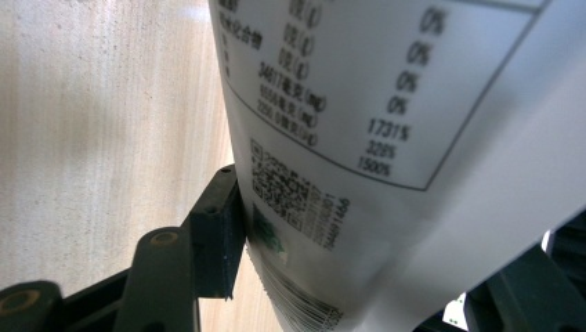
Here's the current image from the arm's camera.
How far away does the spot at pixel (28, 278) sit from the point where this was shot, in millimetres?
In camera coordinates, the spot at pixel (28, 278) has a depth of 128 mm.
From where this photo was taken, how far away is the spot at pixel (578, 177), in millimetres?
Seen from the camera, the spot at pixel (578, 177) lies at a depth of 38 mm.
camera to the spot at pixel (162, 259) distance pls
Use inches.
The distance from the camera to the spot at pixel (162, 259) is 2.5 in.
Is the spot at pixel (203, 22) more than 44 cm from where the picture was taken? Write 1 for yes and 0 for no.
0
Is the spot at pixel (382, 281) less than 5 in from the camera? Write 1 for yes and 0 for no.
1
